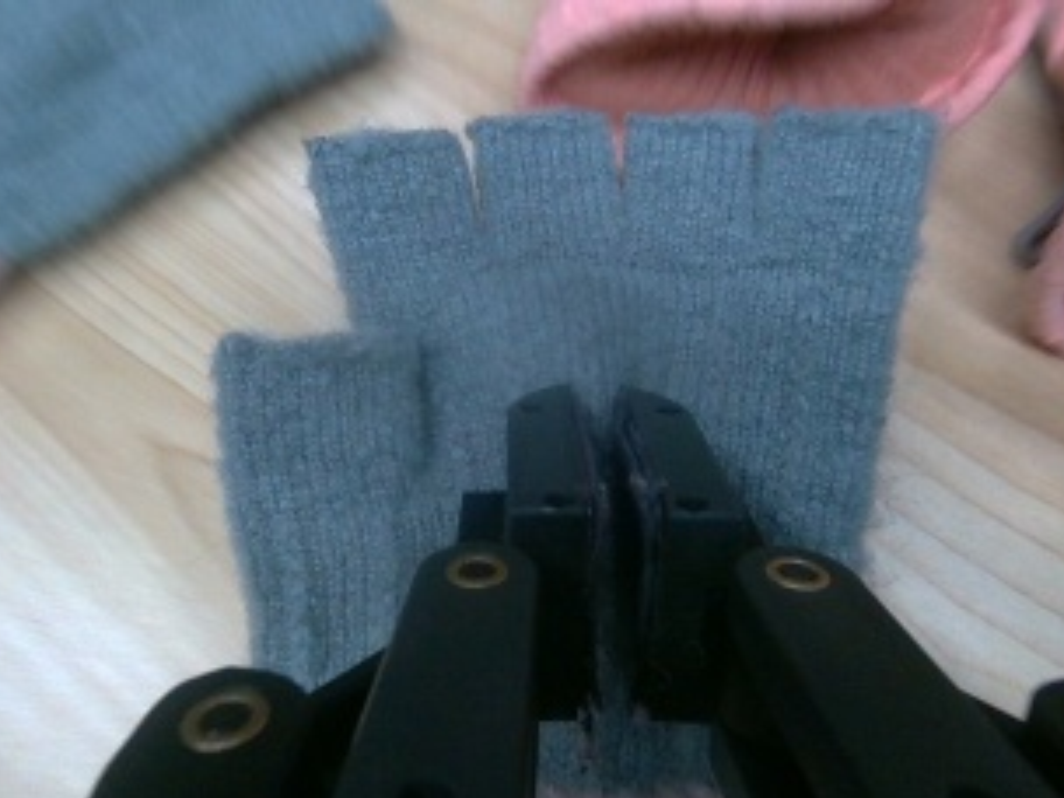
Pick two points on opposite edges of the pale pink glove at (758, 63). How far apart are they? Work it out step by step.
Actual size ≈ 9.6 cm
Edge pixels: (526, 63), (1013, 63)
Apparent size = 1013 - 526 = 487 px
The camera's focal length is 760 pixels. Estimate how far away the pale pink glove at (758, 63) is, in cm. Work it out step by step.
Distance = focal length × actual size / apparent size = 760 × 9.6 / 487 = 15.0 cm
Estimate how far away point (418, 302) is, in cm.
13.0
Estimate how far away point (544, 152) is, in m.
0.130
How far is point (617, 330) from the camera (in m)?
0.123
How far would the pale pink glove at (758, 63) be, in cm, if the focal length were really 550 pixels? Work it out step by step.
Distance = focal length × actual size / apparent size = 550 × 9.6 / 487 = 10.8 cm
